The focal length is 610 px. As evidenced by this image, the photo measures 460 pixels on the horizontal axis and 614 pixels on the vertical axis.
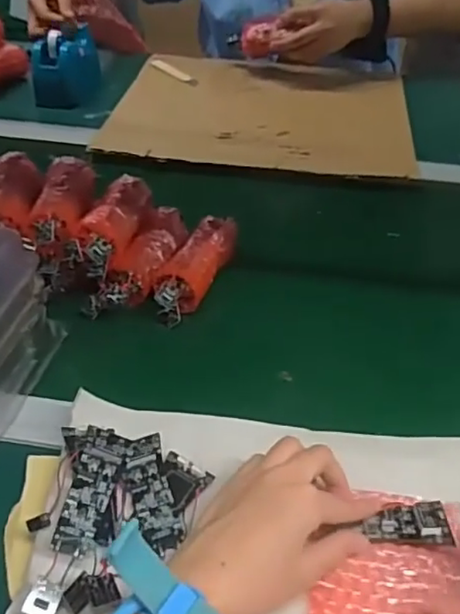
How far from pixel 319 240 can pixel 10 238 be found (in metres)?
0.331

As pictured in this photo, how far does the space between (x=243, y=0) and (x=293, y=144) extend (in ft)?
1.390

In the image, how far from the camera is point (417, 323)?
61.4cm

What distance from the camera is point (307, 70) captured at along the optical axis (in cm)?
98.6

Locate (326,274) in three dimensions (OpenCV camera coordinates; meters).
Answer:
(0.101, -0.033, 0.645)

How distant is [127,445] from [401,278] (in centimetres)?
36.0

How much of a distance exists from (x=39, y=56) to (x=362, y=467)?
2.302ft

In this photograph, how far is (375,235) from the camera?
658 millimetres

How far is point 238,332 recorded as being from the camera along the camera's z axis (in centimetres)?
62.2

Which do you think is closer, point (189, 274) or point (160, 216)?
point (189, 274)

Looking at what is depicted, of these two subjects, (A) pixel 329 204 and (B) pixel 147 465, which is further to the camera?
(A) pixel 329 204

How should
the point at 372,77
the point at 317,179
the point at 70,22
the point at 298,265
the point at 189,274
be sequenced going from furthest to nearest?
the point at 372,77 → the point at 70,22 → the point at 317,179 → the point at 298,265 → the point at 189,274

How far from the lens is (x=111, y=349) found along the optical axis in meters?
0.569

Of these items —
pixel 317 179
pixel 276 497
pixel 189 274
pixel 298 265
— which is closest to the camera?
pixel 276 497

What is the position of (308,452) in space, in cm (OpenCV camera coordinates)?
(4.7, 8.7, 35.8)

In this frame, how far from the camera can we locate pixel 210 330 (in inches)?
24.18

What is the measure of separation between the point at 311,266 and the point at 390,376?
14.0 cm

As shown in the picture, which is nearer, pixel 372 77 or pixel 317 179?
pixel 317 179

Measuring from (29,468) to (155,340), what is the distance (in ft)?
0.736

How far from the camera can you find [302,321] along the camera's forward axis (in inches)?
25.01

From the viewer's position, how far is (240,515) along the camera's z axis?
317mm

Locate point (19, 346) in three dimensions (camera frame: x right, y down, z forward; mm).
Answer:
(-156, 30, 449)

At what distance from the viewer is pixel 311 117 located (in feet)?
2.789
